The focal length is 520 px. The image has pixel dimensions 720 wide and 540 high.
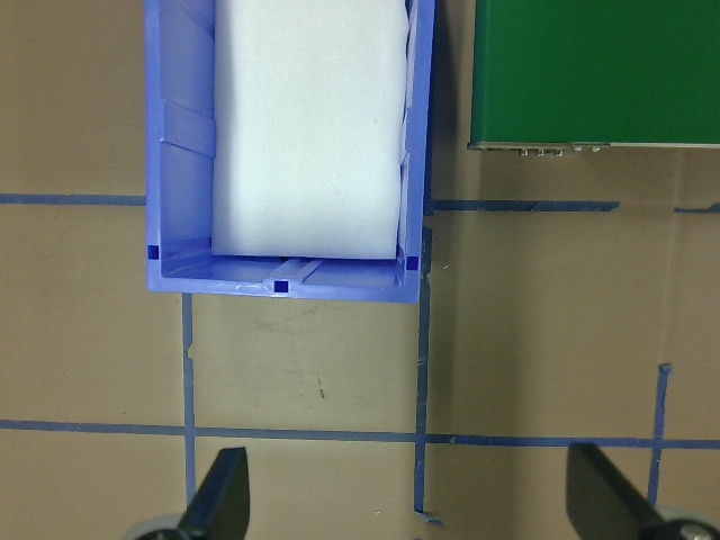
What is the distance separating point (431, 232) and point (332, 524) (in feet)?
1.085

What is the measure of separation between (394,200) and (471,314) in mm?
140

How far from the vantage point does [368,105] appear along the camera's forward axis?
1.576 feet

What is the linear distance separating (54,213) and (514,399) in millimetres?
508

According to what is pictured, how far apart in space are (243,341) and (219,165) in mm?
179

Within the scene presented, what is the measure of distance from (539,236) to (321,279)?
9.02 inches

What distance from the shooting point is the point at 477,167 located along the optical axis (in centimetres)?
50.5

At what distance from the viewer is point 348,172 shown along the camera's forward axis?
0.489 metres

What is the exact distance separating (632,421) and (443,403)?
19.2 cm

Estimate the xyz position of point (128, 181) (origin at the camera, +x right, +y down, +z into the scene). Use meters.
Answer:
(-0.237, -0.090, 0.524)

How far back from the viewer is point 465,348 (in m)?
0.528

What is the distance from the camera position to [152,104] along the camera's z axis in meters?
0.385

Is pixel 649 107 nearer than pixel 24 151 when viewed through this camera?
Yes

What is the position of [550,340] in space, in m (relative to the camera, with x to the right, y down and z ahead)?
(0.187, 0.070, 0.523)

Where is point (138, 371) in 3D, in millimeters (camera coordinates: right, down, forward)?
(-238, 107, 550)

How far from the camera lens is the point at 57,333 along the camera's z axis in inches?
21.61

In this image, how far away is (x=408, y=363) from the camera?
533 millimetres

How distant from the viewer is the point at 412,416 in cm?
54.0

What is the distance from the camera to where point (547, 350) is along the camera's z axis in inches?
20.63

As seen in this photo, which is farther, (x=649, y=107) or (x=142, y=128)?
(x=142, y=128)
